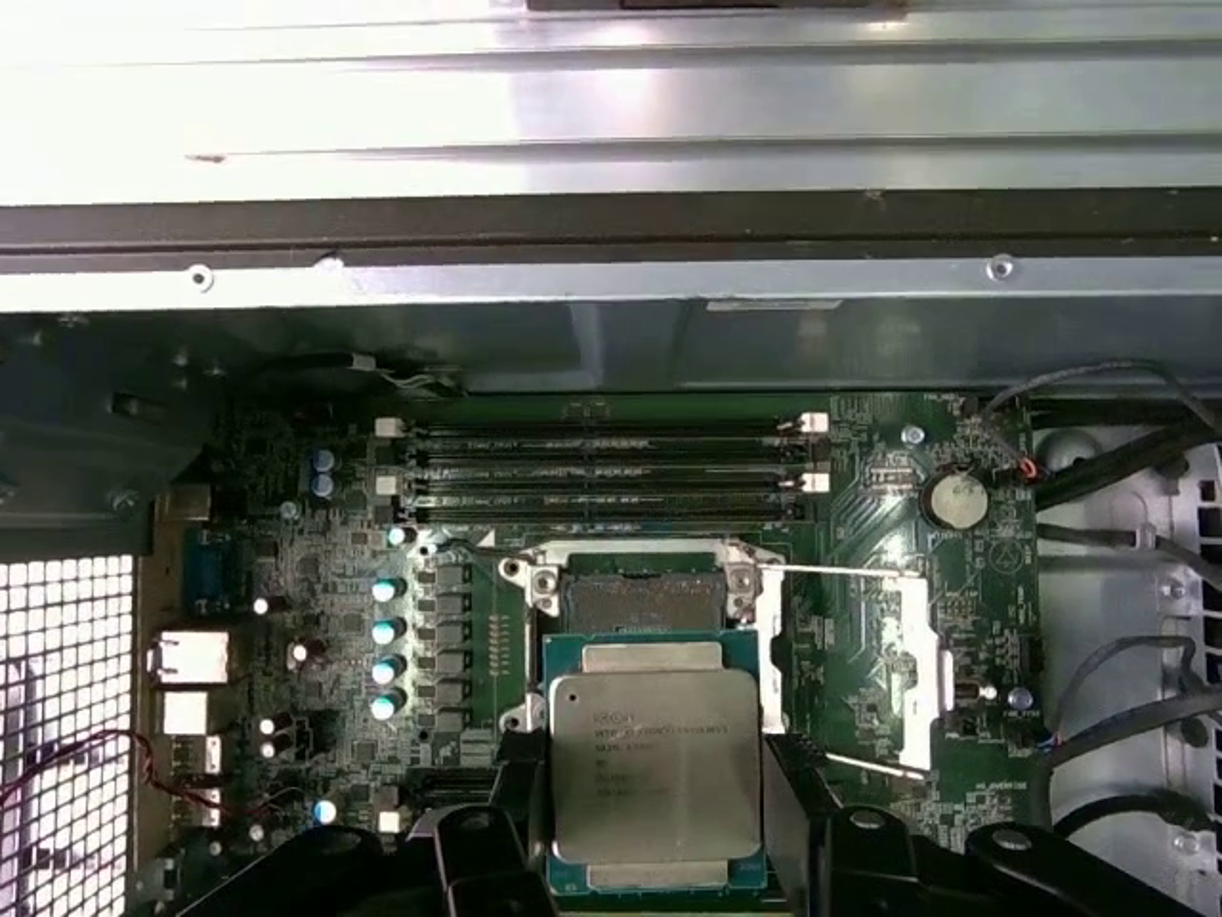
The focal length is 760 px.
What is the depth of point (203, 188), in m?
0.31
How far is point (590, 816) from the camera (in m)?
0.15
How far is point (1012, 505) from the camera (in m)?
0.27
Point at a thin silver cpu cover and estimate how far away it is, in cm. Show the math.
Position in the image: (655, 749)
Edges: (654, 673), (658, 860)
Size in pixels = √((658 − 654)² + (860 − 673)²) = 187 px
Actual size ≈ 3.7 cm
Depth = focal length × actual size / size in pixels = 760 × 3.7 / 187 = 15.0 cm
